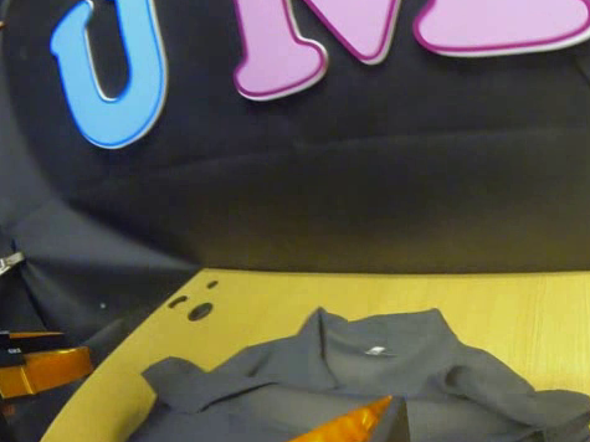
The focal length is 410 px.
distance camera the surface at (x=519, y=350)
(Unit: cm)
Roughly 34.4 centimeters
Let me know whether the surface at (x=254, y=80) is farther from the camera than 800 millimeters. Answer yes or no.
No
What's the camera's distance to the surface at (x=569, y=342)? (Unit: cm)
Roughly 31.7 centimeters
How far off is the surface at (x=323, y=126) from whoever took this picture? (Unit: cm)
Roughly 41.0 centimeters
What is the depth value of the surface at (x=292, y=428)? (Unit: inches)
Roughly 15.1 inches
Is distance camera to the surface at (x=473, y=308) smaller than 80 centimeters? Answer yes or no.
Yes
